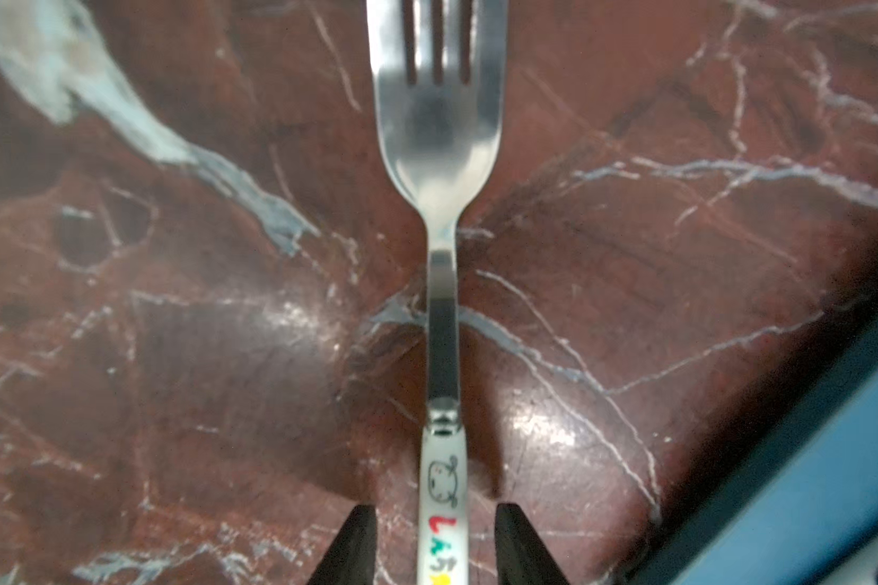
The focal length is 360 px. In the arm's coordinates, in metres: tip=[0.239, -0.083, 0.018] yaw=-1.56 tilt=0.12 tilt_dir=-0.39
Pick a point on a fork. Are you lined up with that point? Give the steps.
Fork: pixel (437, 71)
Where the gripper would land: (435, 517)
Error right in the picture: about 0.001 m
Error up in the picture: about 0.096 m
Picture right, in the arm's axes = (cos(yaw), sin(yaw)) = (cos(-1.56), sin(-1.56)) = (0.011, -1.000)
Picture up, in the arm's axes = (-sin(yaw), cos(yaw)) = (1.000, 0.011)
Move = error right * picture right + error up * picture up = 0.001 * (0.011, -1.000) + 0.096 * (1.000, 0.011) = (0.096, 0.000) m
Target = tip + move = (0.239, -0.083) + (0.096, 0.000) = (0.335, -0.083) m
Distance to move = sqrt(0.096^2 + 0.000^2) = 0.096 m
Lined up (within 0.02 m)? 0.096 >= 0.02, so no
